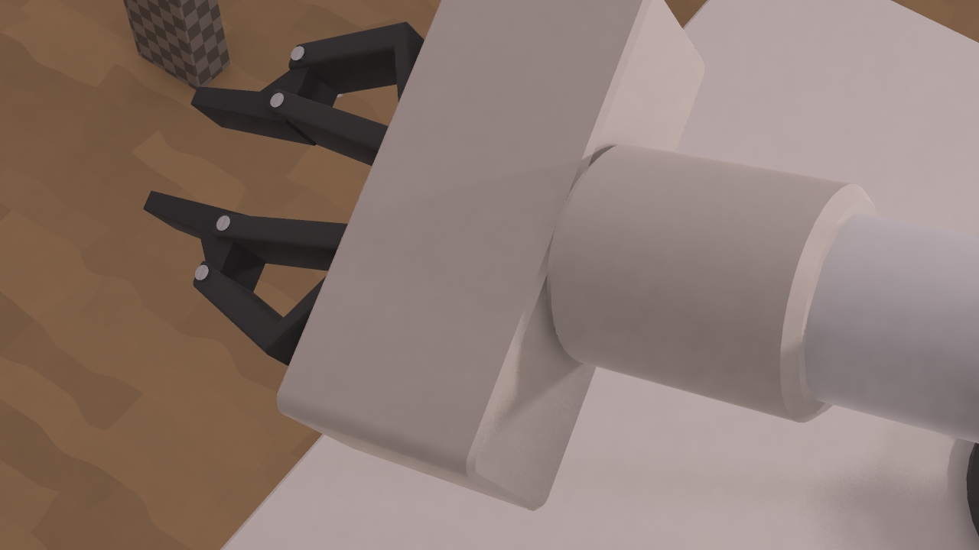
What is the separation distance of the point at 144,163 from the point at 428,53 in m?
1.650

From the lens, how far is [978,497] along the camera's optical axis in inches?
25.79

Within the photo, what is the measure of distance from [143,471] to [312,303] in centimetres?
139.3

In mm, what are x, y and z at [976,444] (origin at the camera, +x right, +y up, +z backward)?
(233, -81, -672)

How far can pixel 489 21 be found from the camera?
1.178 feet

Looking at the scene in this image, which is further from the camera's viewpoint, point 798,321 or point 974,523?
point 974,523

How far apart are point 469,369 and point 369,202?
5.7 cm

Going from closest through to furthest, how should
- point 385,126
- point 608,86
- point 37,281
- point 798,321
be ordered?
1. point 798,321
2. point 608,86
3. point 385,126
4. point 37,281

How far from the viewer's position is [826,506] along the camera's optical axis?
0.667 meters

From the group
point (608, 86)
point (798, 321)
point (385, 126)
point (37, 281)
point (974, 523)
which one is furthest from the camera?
point (37, 281)

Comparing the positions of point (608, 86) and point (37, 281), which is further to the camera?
point (37, 281)

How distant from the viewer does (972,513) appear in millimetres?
659

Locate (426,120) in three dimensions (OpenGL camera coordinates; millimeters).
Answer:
(-16, 39, -357)

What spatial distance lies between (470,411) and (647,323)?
1.78 inches

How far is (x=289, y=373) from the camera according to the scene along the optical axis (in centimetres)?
34.7

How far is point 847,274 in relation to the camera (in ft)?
0.959

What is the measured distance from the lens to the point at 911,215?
76.3cm

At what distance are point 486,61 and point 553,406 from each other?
88 mm

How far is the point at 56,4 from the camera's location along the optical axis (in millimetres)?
2108

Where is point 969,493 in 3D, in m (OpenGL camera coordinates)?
(0.226, -0.103, -0.663)

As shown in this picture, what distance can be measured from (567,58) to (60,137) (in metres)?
1.745

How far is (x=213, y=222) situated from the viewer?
39.5 centimetres
